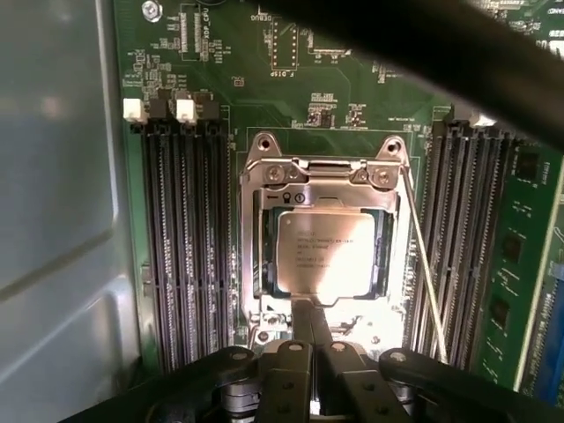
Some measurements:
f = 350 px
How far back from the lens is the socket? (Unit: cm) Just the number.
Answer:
14.6
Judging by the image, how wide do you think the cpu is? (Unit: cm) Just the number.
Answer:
4.4
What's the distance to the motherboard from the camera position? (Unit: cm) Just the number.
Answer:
14.6
